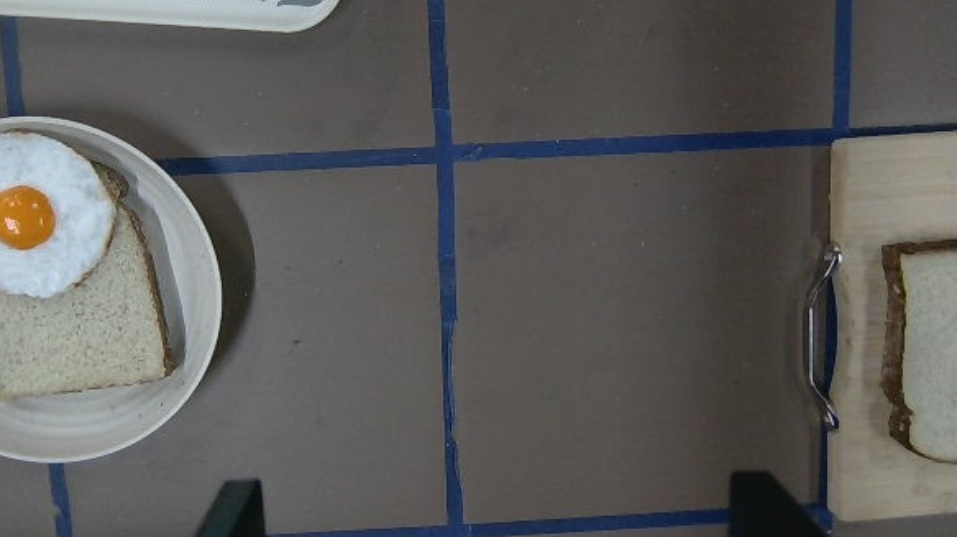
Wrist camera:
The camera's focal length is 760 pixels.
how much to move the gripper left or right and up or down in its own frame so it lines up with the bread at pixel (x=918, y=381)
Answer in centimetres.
27.1 to the right; 7.1 down
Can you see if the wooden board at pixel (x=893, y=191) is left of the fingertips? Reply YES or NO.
NO
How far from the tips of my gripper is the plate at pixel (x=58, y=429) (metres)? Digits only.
0.383
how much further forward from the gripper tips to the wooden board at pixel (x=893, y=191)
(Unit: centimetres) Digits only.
29.1
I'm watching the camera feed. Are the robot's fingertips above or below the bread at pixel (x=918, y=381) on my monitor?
below
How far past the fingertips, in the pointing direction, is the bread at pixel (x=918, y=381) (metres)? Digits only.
0.282
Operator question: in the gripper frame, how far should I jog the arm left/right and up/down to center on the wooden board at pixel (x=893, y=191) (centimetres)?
25.5 to the right; 4.1 up
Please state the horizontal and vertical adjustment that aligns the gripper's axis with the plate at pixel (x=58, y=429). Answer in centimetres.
23.7 to the left; 10.1 down
